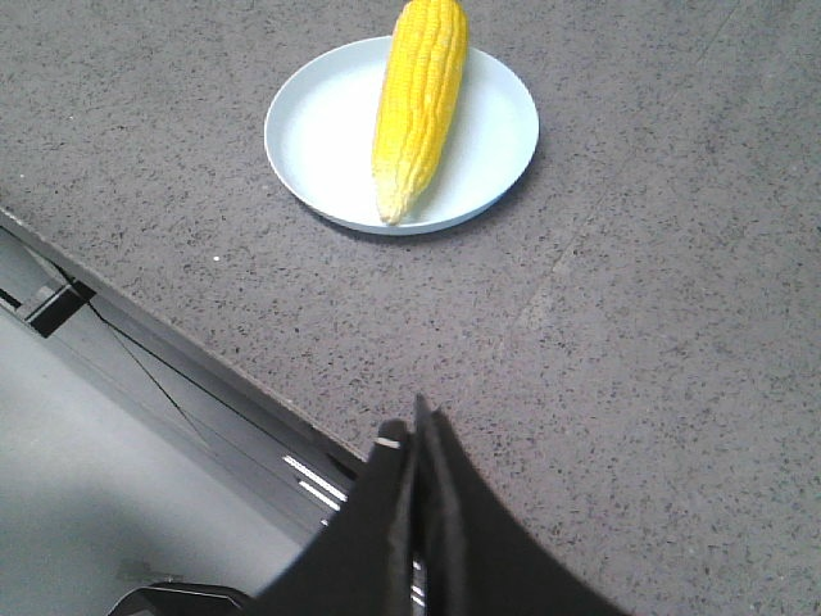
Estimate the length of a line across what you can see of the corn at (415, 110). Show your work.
Physical size: about 4.5 cm
Opposite edges: (380, 103), (450, 118)
Apparent size = sqrt((450 - 380)^2 + (118 - 103)^2) = 72 px
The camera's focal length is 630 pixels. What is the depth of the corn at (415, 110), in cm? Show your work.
Distance from the camera = focal length * physical size / apparent size = 630 * 4.5 / 72 = 39.4 cm
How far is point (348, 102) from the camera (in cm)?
46.3
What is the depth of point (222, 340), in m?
0.36
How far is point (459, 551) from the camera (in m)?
0.07
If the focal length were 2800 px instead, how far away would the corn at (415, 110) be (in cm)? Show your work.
Distance from the camera = focal length * physical size / apparent size = 2800 * 4.5 / 72 = 175.0 cm
